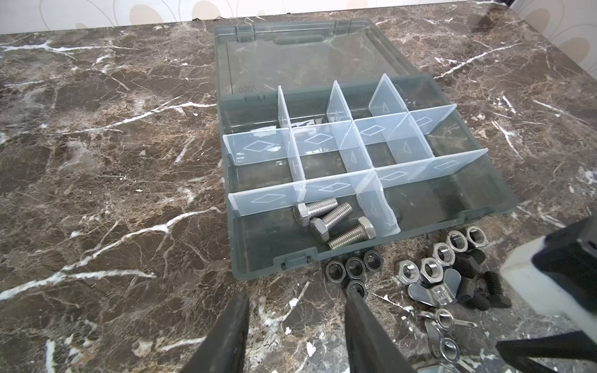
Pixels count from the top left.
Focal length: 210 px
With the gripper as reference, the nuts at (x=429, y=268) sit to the right.
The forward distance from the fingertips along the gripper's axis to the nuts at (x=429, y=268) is 10.5 centimetres.
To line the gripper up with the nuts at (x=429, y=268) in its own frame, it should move 14.8 centimetres right and 9.2 centimetres down.
